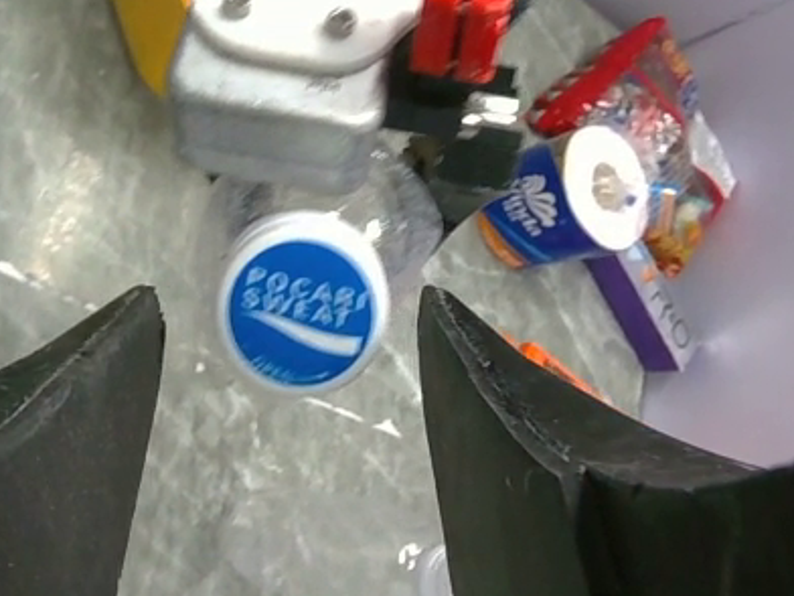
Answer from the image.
[INFO] the cap at x=300, y=303 width estimate: 29mm
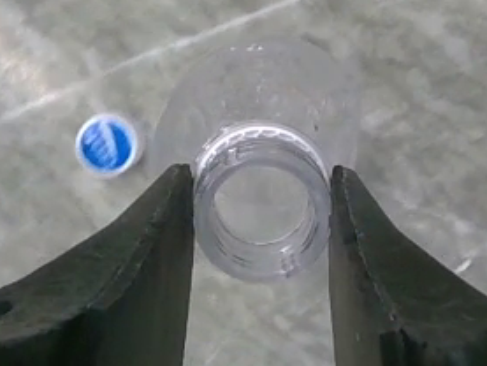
[INFO] the blue cap at x=109, y=143 width estimate: 30mm
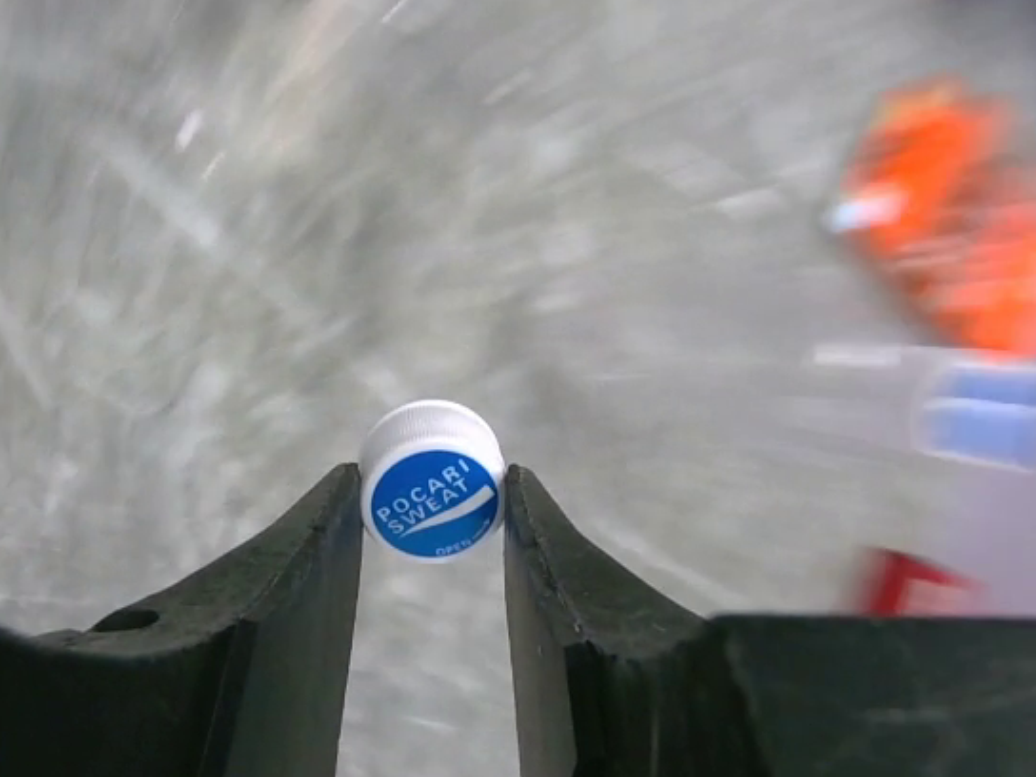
[INFO] the blue bottle cap at x=435, y=478 width estimate: 25mm
